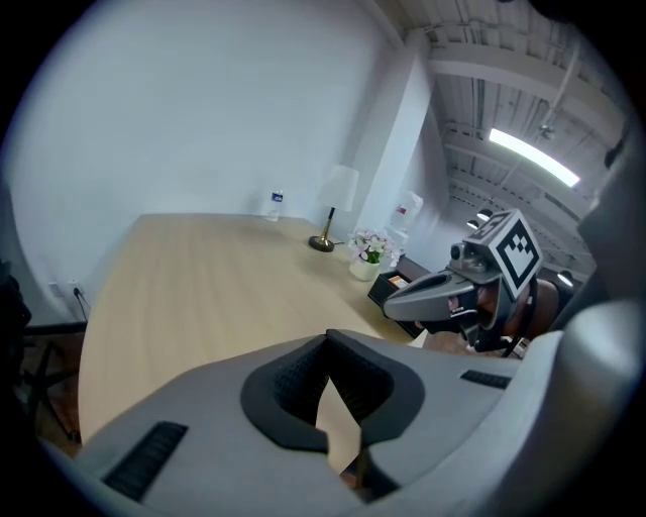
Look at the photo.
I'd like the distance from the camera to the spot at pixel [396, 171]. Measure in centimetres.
~112.3 cm
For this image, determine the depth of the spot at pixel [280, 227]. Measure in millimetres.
~778 mm
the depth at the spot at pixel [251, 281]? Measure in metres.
~0.370 m
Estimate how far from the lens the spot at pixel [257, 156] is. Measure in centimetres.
~67.2 cm
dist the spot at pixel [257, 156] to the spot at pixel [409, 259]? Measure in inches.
~169.3 in
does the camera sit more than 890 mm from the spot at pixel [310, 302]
no
